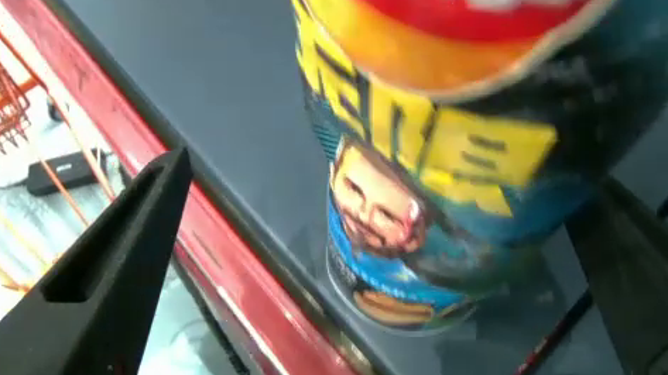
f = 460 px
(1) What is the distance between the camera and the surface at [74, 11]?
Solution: 28 cm
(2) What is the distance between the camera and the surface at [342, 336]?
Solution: 19 cm
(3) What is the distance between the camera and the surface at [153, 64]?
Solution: 26 cm
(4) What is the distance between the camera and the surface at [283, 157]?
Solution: 22 cm
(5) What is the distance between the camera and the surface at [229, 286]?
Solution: 22 cm
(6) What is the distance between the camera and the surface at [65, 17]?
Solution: 28 cm
